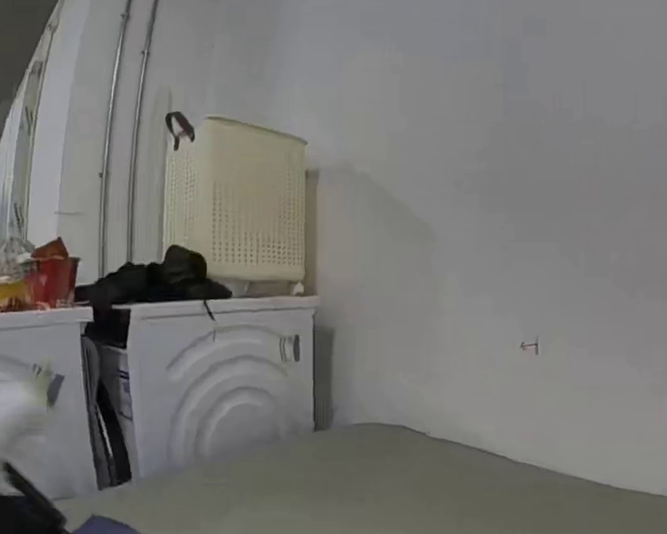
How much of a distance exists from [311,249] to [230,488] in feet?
2.902

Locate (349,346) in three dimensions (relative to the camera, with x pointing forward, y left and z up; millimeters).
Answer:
(1355, -48, -237)

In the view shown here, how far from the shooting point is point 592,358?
0.863 m

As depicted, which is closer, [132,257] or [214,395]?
[214,395]

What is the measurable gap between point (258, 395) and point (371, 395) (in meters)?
0.350

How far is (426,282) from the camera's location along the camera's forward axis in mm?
1181

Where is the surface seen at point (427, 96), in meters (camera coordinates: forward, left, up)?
(1.220, -0.252, 0.485)

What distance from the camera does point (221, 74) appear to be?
1.920 m

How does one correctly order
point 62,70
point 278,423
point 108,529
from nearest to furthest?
point 108,529, point 278,423, point 62,70

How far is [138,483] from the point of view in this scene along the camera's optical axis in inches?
28.69

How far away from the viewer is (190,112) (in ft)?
6.369

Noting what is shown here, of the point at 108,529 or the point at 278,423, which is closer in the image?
the point at 108,529

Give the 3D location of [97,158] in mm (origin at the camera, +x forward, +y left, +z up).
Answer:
(1675, 932, 475)

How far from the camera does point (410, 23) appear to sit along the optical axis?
1.274 meters

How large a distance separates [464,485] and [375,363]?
54.4 cm

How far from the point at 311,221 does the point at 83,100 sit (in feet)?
3.634

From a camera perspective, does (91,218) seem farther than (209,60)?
No

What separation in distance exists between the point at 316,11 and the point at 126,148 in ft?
2.974

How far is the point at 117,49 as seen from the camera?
1.731m

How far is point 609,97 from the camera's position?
0.877m

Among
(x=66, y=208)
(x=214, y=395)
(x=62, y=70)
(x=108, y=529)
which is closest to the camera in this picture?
(x=108, y=529)

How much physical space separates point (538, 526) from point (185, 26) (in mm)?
2279

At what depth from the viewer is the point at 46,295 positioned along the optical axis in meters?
0.818
